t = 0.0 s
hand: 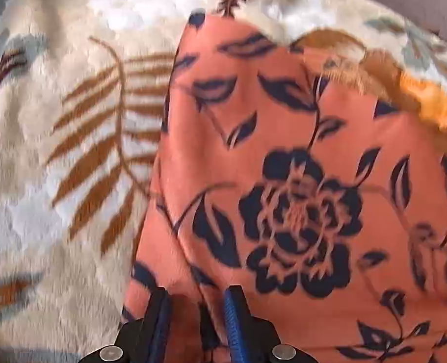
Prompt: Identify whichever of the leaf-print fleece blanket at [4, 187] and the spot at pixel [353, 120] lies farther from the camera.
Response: The spot at pixel [353, 120].

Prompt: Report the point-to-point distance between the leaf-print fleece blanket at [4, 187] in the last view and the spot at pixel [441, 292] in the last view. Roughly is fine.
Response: Around 11in.

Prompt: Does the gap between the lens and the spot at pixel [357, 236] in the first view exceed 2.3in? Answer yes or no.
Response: Yes.

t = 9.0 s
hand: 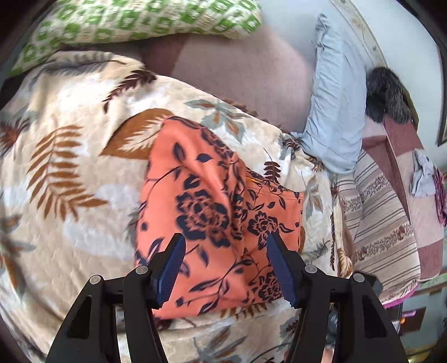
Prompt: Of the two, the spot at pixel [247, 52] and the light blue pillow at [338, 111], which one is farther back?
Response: The light blue pillow at [338, 111].

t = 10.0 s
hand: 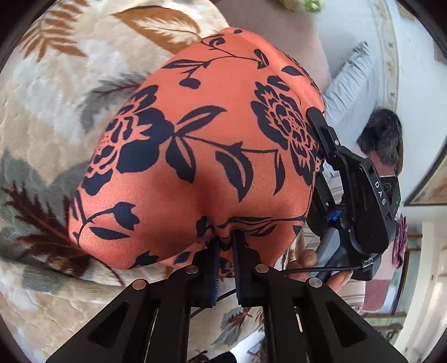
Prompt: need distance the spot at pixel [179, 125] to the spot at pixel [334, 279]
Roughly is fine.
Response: Around 7in.

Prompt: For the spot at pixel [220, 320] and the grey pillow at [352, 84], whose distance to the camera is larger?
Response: The grey pillow at [352, 84].

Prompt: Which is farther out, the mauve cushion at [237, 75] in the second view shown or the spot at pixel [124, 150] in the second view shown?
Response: The mauve cushion at [237, 75] in the second view shown.

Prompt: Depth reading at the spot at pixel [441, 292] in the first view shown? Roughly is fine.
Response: Around 6in.

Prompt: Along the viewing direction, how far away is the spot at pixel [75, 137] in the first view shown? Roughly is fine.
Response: Around 7in.

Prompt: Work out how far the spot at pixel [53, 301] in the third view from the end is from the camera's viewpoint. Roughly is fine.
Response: Around 5in.

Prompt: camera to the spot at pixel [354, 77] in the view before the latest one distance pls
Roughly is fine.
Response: Around 15in.

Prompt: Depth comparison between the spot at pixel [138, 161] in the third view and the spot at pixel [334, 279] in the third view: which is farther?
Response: The spot at pixel [334, 279] in the third view.

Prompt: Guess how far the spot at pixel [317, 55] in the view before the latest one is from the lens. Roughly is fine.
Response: Around 15in.

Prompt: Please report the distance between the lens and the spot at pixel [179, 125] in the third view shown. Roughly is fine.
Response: Around 3in.

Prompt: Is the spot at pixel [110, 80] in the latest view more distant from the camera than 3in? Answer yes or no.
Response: Yes.

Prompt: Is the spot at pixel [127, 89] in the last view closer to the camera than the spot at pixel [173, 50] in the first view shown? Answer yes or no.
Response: Yes.

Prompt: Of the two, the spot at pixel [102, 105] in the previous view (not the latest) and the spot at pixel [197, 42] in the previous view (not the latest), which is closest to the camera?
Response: The spot at pixel [102, 105] in the previous view (not the latest).

